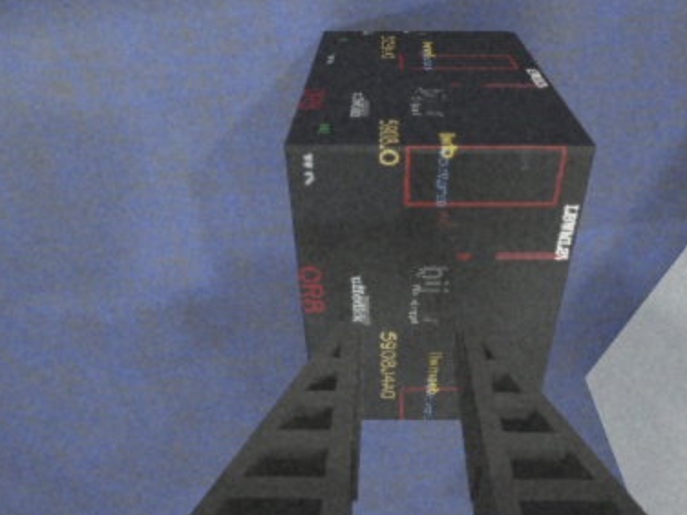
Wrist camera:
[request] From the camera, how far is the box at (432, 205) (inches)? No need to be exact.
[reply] 4 in
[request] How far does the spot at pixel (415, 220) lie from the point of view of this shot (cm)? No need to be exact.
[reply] 9 cm
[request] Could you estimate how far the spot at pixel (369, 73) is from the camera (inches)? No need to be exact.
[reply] 4 in
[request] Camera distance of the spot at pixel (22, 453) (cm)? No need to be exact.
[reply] 25 cm
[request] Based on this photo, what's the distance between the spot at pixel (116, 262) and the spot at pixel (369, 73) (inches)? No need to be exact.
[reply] 4 in
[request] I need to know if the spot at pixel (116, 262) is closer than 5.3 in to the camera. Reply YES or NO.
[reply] NO
